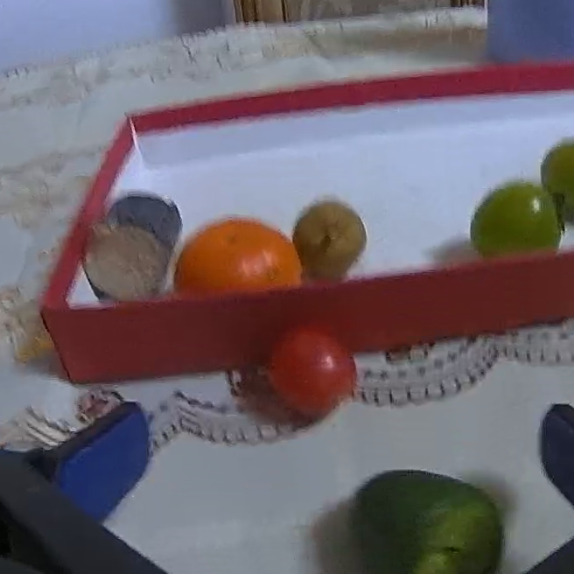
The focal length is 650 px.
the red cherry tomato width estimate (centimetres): 2.6
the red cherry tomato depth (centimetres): 18.7
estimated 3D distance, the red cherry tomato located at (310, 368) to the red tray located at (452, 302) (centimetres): 5.1
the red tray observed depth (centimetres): 20.6
